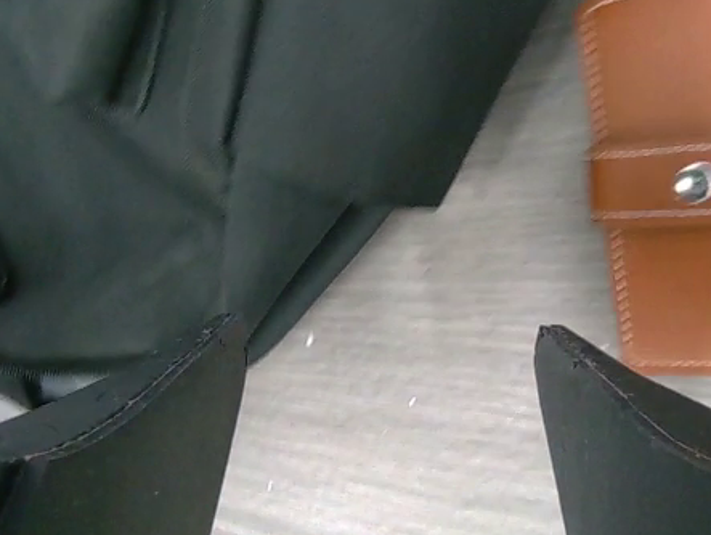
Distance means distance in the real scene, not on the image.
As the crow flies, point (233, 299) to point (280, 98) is 7.5 centimetres.
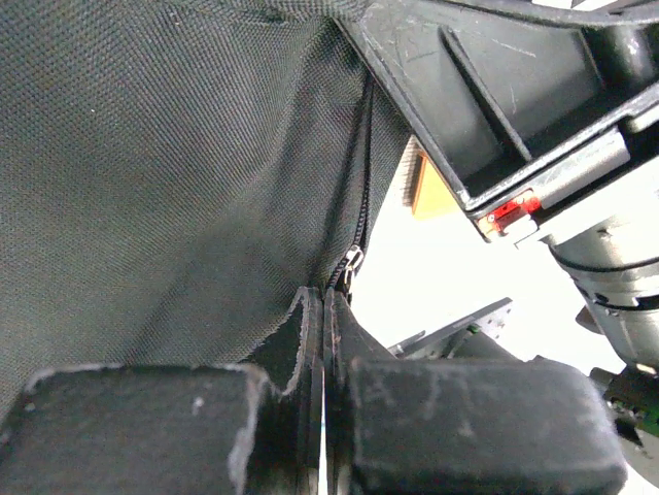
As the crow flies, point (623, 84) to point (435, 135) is 5.6 centimetres.
